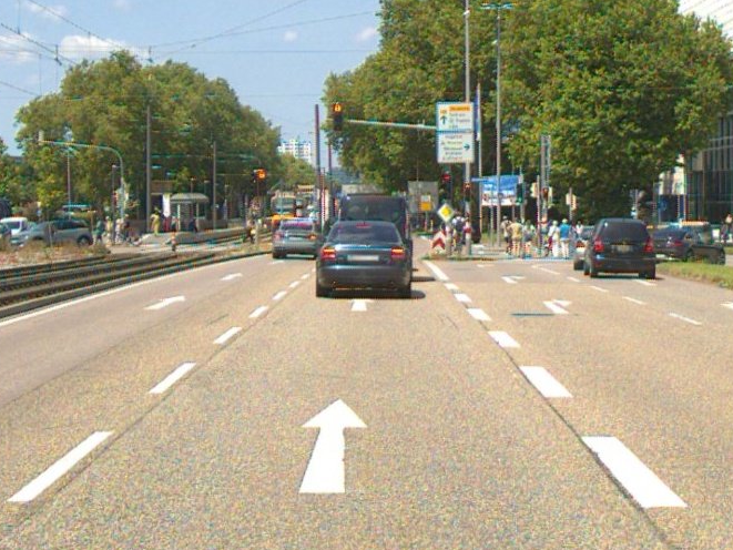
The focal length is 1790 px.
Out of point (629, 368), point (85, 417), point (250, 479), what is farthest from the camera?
point (629, 368)

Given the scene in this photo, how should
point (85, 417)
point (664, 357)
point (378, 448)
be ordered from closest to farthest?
point (378, 448)
point (85, 417)
point (664, 357)

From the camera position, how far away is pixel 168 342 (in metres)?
21.8

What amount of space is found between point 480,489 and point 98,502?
6.90ft

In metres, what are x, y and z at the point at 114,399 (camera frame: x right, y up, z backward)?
(-2.07, -0.97, -14.80)

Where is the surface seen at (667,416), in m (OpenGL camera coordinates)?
(2.31, -1.04, -13.76)

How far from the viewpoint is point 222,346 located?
20.8 m

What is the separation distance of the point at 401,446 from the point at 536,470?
1441 millimetres

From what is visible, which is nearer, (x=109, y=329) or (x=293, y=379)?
(x=293, y=379)

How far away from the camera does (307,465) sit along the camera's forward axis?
11.0m

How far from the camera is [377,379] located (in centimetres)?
1671

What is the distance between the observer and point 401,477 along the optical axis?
408 inches

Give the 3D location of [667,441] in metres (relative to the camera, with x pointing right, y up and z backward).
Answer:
(2.04, -1.07, -12.11)

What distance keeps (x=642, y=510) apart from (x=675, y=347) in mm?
12273

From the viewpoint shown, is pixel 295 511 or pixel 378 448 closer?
pixel 295 511

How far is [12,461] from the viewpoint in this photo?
11.1 metres

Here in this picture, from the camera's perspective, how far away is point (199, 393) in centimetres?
1541

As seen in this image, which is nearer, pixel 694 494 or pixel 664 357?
pixel 694 494

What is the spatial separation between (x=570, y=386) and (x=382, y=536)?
775 cm

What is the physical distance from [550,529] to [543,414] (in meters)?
5.04

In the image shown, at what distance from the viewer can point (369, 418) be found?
13.6m

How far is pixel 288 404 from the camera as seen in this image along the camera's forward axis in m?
14.5

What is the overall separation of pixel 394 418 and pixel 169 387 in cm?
312
